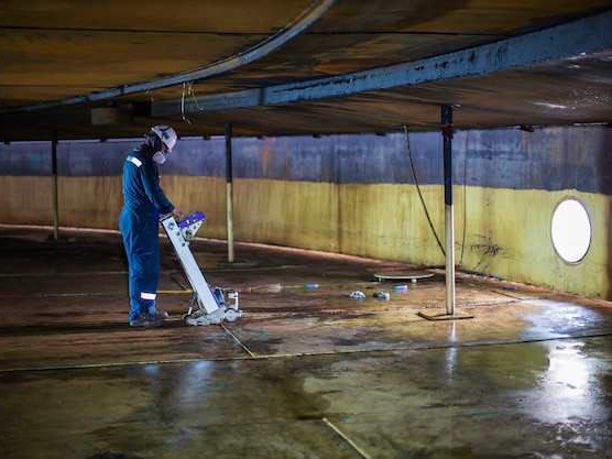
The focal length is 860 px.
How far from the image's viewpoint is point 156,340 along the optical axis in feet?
24.6

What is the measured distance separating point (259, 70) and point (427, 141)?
5.59 metres

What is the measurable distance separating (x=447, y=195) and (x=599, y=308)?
2.11 m

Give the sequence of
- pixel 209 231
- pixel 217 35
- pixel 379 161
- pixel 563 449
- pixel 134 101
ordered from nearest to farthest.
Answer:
1. pixel 563 449
2. pixel 217 35
3. pixel 134 101
4. pixel 379 161
5. pixel 209 231

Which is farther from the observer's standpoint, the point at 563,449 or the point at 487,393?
the point at 487,393

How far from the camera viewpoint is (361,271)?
1206 cm

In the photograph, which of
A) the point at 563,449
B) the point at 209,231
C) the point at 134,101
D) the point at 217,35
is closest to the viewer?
the point at 563,449

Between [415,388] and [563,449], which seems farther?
[415,388]

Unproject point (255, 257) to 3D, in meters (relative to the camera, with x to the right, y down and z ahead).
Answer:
(-0.81, 0.44, 13.94)

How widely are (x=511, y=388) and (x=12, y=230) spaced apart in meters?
15.2

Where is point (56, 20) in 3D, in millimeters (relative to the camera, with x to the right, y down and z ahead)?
(-1484, -1245, 5120)

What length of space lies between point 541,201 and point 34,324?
590 centimetres

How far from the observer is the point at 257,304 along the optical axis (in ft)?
30.6

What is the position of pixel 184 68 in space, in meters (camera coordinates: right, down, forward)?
(-1.07, -1.41, 7.58)

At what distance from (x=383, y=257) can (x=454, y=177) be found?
1.98m

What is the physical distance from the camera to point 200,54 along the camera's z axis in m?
6.58

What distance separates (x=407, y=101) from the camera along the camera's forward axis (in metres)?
8.00

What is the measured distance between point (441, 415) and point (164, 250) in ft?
32.3

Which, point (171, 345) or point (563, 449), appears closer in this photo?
point (563, 449)

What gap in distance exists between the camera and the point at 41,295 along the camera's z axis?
9.93m

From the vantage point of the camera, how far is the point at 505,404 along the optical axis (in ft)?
18.2

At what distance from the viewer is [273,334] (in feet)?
25.4

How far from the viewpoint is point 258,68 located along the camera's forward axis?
7.17 metres
